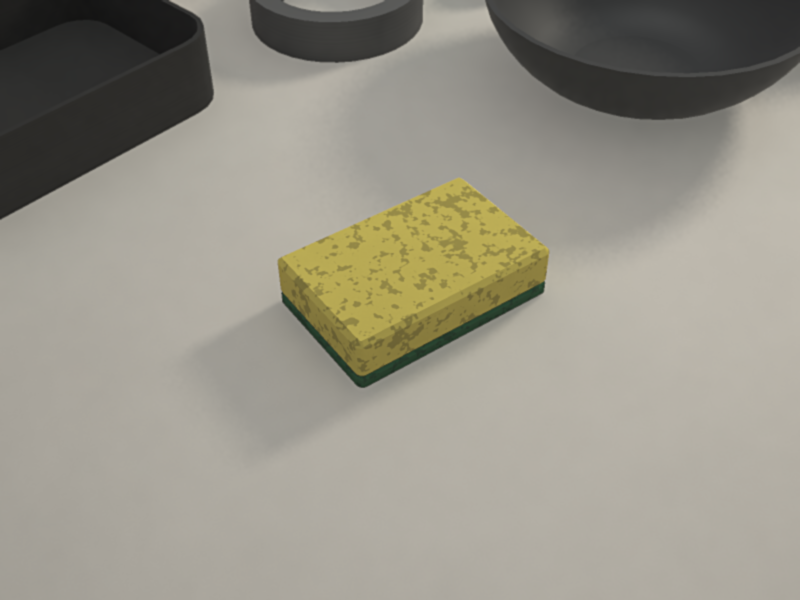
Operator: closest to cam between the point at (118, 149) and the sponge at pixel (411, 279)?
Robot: Closer: the sponge at pixel (411, 279)
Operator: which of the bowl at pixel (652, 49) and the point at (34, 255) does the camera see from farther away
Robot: It would be the bowl at pixel (652, 49).
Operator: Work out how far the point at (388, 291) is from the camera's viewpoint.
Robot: About 376 millimetres.
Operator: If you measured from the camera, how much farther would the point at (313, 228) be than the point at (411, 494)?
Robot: The point at (313, 228) is farther by 100 millimetres.
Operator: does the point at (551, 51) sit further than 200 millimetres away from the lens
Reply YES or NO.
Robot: YES
